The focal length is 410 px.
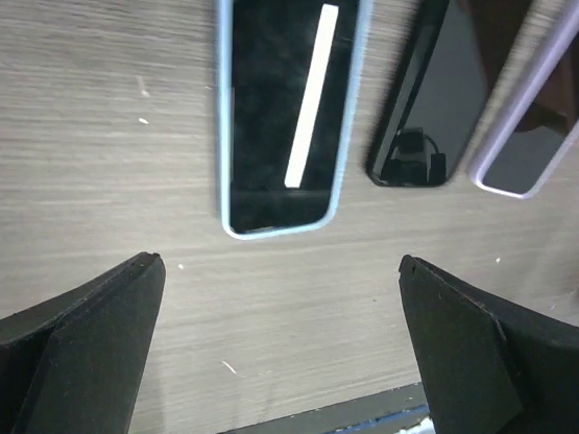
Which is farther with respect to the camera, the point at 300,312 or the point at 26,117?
the point at 300,312

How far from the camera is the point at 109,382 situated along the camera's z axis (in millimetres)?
104

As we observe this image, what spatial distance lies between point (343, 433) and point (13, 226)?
1.451 feet

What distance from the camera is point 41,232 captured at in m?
0.220

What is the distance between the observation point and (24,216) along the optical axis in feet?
0.696

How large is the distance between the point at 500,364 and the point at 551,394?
1.5cm

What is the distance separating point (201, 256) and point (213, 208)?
0.124ft

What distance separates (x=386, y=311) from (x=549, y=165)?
0.614 ft

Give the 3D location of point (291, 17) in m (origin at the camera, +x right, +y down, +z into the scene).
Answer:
(0.001, -0.096, 0.196)

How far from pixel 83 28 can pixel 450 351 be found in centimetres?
18.8

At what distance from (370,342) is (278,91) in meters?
0.288

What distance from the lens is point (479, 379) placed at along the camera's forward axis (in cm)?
9.0

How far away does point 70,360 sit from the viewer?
8.6cm

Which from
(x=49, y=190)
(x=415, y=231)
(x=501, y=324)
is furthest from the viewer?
(x=415, y=231)

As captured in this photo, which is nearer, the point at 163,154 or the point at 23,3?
the point at 23,3

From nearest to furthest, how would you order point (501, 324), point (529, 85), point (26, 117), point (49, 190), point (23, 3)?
point (501, 324)
point (23, 3)
point (26, 117)
point (49, 190)
point (529, 85)

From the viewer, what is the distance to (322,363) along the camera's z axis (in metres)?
0.400

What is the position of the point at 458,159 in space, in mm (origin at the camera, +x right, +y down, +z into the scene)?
(121, -41, 291)

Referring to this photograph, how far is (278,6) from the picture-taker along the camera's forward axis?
0.190 meters

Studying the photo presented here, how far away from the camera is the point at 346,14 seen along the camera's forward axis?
20.4cm

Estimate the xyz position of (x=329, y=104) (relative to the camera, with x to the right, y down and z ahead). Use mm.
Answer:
(22, -63, 229)

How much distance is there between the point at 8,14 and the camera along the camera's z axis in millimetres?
163

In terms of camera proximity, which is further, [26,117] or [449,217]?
[449,217]
